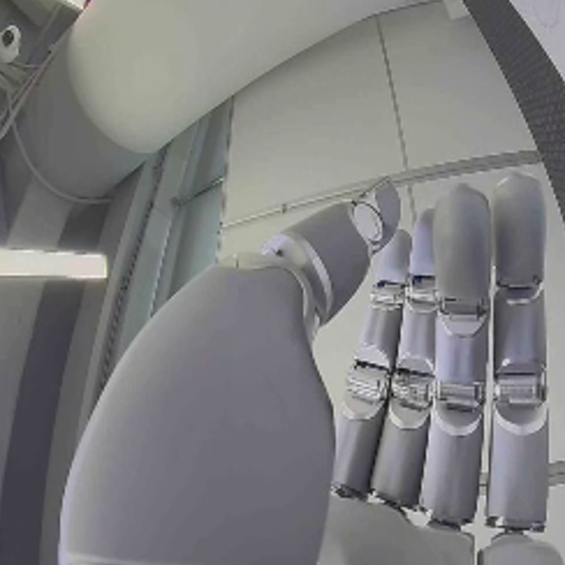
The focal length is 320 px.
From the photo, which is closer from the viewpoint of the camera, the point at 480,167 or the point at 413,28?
the point at 480,167

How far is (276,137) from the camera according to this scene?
4.780 feet

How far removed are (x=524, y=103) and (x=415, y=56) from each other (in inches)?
45.80

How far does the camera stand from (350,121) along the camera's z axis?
1.277 metres

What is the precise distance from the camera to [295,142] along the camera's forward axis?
1.389 metres

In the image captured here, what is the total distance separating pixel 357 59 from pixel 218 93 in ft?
2.269

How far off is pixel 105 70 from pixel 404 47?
4.592 ft

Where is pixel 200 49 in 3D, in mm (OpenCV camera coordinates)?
(-369, -818, 1240)

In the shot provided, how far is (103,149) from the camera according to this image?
1564 millimetres

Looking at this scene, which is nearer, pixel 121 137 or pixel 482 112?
pixel 482 112

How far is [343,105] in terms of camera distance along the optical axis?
1.330m

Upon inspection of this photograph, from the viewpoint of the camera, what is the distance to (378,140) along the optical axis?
3.874 feet

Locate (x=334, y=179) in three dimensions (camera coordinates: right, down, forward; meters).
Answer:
(0.202, -0.328, 1.215)

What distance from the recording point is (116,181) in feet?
6.063

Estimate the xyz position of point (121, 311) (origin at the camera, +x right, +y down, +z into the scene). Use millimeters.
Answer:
(-923, 119, 1683)

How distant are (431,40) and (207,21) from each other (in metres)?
1.005

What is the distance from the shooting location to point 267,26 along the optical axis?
1174mm

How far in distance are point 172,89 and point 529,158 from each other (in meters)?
1.527

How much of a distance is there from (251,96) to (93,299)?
123.0 cm

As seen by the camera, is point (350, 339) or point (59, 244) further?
point (59, 244)

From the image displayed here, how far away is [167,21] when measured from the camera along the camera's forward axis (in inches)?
44.61
